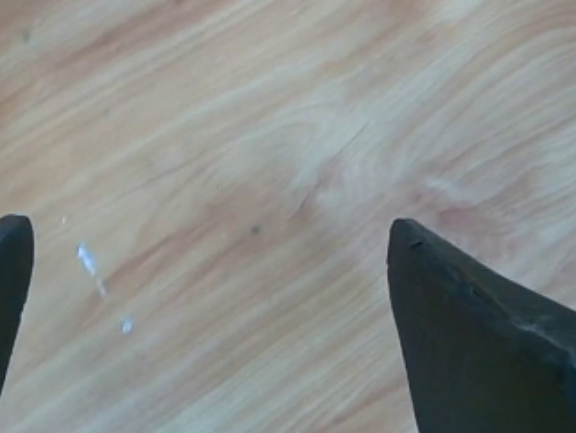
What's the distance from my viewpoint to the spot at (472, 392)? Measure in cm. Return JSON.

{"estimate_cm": 10.3}

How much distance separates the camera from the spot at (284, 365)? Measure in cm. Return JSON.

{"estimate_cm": 27.6}

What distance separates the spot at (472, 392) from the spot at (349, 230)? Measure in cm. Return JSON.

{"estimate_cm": 17.7}

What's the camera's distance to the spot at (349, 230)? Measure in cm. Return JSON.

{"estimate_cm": 28.0}

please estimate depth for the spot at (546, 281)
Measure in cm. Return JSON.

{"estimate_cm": 27.3}

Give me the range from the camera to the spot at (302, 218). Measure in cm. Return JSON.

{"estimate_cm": 28.2}

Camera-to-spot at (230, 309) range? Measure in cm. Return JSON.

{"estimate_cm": 28.0}

